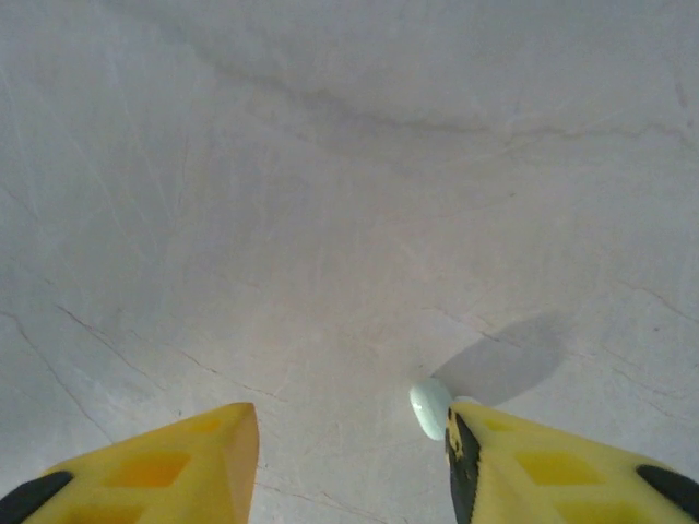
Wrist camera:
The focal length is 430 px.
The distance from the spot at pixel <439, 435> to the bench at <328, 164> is 10.6 centimeters.
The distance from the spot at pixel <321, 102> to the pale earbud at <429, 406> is 11.6 centimeters.
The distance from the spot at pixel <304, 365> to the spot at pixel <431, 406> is 4.8 centimeters.
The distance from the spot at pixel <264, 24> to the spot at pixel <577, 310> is 15.6 centimeters.
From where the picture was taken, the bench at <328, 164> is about 15.5 centimeters away.
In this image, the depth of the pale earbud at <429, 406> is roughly 15.4 centimeters.
